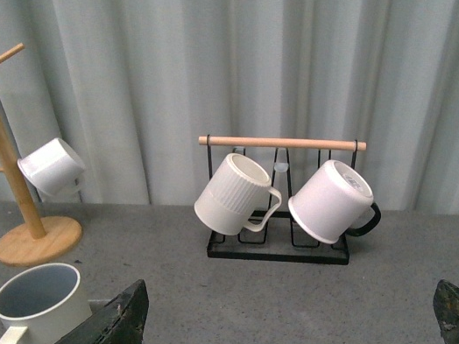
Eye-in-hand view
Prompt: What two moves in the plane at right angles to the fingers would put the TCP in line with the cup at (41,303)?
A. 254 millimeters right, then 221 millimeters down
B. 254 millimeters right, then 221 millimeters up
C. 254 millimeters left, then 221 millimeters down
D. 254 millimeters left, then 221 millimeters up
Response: C. 254 millimeters left, then 221 millimeters down

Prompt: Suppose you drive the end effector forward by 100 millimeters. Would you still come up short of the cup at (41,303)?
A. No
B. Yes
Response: B. Yes

